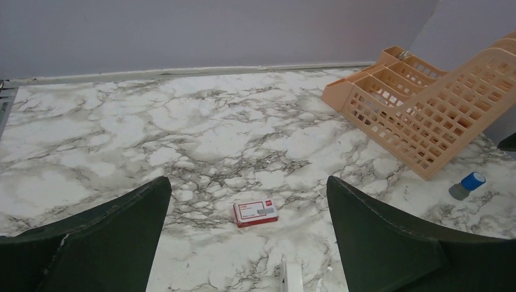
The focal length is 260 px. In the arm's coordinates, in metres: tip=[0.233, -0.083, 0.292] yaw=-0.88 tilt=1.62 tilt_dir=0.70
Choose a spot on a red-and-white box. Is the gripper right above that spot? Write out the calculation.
Red-and-white box: pixel (257, 212)
Spot straight below the gripper: below the image
Gap right in the image ≈ 0.045 m
Gap up in the image ≈ 0.133 m
Image right, in the arm's axes = (cos(yaw), sin(yaw)) = (cos(-0.88), sin(-0.88)) = (0.637, -0.771)
Image up, in the arm's axes = (-sin(yaw), cos(yaw)) = (0.771, 0.637)
Move = gap right × image right + gap up × image up = 0.045 × (0.637, -0.771) + 0.133 × (0.771, 0.637) = (0.131, 0.050) m
New position = tip + move = (0.233, -0.083) + (0.131, 0.050) = (0.364, -0.033) m
Length of the move = √(0.131² + 0.050²) = 0.140 m
Lined up (within 0.02 m)? 0.140 ≥ 0.02, so no
